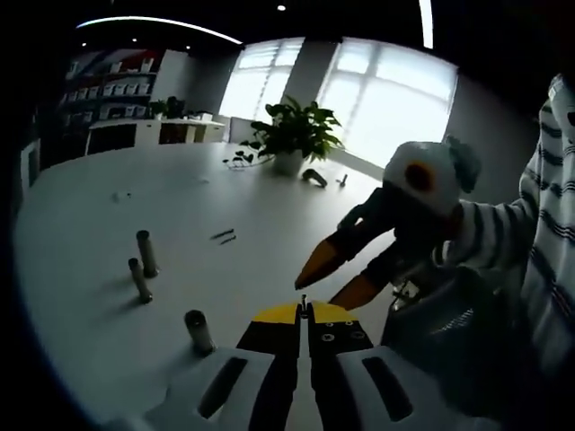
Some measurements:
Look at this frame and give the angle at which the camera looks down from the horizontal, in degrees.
26°
